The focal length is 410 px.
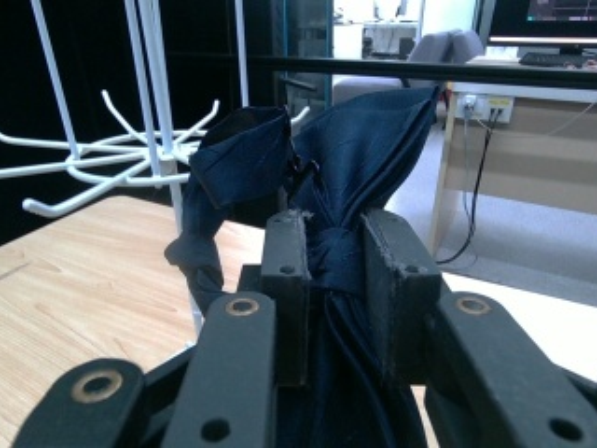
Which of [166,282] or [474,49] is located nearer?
[166,282]

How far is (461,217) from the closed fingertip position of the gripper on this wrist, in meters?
1.716

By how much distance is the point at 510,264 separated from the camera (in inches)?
65.05

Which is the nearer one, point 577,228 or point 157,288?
point 157,288

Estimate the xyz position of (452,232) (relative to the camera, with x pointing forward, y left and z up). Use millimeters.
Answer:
(1736, -662, -36)

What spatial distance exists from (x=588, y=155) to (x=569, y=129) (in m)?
0.103

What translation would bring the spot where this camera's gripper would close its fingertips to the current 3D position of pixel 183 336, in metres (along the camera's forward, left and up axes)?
(0.269, 0.117, -0.100)

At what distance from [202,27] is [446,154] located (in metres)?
0.926

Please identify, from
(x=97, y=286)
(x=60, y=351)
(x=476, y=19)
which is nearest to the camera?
(x=60, y=351)

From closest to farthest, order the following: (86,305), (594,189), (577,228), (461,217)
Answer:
(86,305), (594,189), (461,217), (577,228)

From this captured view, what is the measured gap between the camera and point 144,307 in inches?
16.57

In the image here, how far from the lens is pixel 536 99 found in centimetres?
121.6

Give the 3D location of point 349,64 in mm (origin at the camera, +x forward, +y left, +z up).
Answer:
(1088, -139, 430)

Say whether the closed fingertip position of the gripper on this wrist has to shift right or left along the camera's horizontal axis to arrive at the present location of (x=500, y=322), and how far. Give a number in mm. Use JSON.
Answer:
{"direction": "right", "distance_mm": 23}

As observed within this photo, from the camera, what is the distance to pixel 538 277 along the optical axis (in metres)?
1.563

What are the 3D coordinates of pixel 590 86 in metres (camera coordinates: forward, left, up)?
(0.873, -0.638, 0.300)

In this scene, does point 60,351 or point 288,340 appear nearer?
point 288,340

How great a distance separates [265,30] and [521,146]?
0.934 meters

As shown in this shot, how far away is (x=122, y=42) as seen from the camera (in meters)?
1.330

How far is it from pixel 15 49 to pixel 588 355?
4.391 ft

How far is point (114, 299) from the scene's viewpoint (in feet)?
1.426

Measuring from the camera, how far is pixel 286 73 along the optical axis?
1460 millimetres

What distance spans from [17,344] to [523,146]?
4.580 feet

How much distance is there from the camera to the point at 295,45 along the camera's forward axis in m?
1.733

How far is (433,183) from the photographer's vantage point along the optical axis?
7.770 feet

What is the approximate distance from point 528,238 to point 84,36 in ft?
6.234

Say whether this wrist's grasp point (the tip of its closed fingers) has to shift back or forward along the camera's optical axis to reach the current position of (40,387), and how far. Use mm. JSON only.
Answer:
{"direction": "forward", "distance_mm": 222}
